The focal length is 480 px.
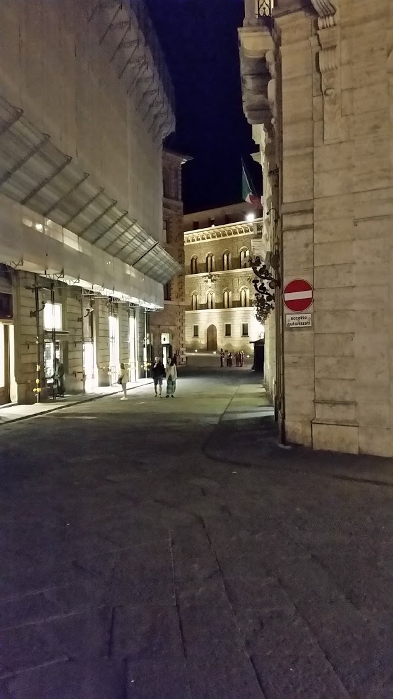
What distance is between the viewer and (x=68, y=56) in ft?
60.8

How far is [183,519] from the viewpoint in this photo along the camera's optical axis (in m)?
5.55

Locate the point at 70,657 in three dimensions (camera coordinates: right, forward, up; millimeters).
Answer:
(-810, 3084, -1978)

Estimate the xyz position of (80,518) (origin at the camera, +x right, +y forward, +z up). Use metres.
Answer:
(-1.37, 5.66, -1.99)

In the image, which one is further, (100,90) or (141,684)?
(100,90)

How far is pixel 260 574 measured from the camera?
4168mm

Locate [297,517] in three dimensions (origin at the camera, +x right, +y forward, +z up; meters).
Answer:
(1.17, 5.53, -1.93)

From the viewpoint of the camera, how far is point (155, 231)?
3177cm

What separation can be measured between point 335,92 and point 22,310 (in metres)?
12.5

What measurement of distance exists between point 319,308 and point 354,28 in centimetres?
484

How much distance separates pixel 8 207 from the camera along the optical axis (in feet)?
49.8

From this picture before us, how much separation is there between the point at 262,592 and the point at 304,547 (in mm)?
976

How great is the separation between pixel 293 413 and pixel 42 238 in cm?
1200

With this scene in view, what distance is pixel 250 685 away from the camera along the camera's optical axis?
2.82 metres

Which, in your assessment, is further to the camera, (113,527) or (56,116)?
(56,116)

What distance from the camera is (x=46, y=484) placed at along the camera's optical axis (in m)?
7.14

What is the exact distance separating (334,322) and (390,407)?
5.70ft

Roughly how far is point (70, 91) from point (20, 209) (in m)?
6.07

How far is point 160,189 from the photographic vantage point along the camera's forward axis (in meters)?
33.4

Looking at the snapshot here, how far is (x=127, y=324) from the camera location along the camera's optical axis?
29516 millimetres

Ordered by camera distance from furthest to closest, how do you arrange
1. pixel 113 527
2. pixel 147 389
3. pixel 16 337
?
pixel 147 389 > pixel 16 337 > pixel 113 527

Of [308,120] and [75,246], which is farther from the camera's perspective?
[75,246]

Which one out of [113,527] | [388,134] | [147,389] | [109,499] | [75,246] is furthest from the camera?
[147,389]
